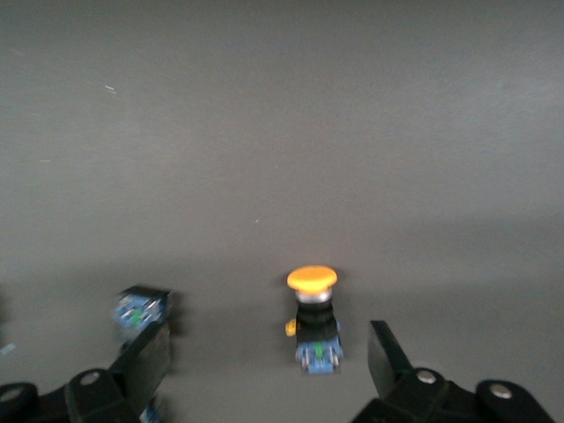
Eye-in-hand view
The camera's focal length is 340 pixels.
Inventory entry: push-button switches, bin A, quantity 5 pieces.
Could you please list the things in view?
There is a yellow-topped push button with a black and blue body, a partly hidden black and blue part, and black gripper fingers on a grey surface.

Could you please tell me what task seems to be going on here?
Possibly picking up small parts

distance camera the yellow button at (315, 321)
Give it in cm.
26.4 cm.

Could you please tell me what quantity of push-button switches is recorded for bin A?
5 pieces

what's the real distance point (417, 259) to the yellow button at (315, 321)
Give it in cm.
9.9 cm.

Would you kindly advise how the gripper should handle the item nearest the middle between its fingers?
Please close the fingers gently around its body and avoid pressing on its top.

